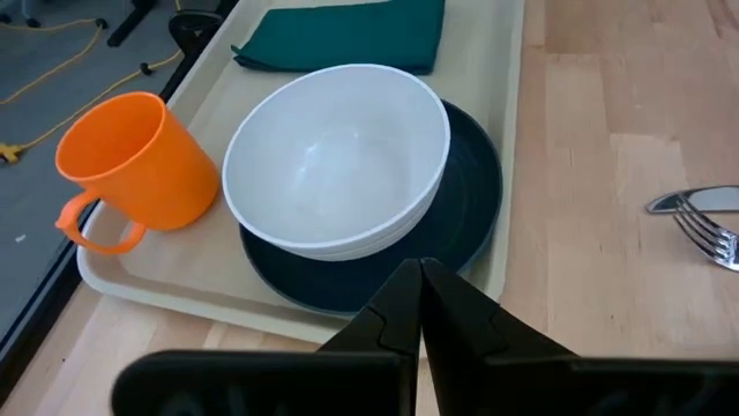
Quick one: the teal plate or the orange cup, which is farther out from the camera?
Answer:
The orange cup.
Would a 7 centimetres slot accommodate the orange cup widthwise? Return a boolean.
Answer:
False
